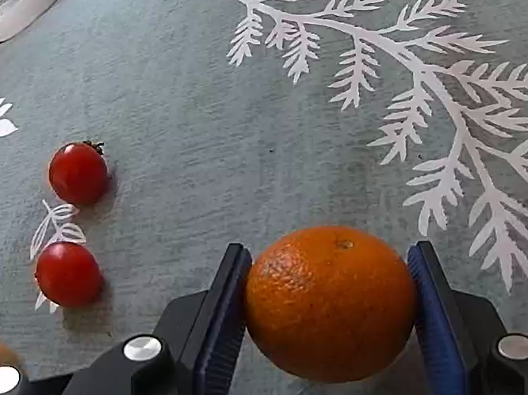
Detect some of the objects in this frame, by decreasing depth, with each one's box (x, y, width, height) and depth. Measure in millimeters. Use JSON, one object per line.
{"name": "red cherry tomato", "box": [48, 142, 61, 64], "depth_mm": 203}
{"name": "red cherry tomato", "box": [35, 241, 67, 66], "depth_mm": 162}

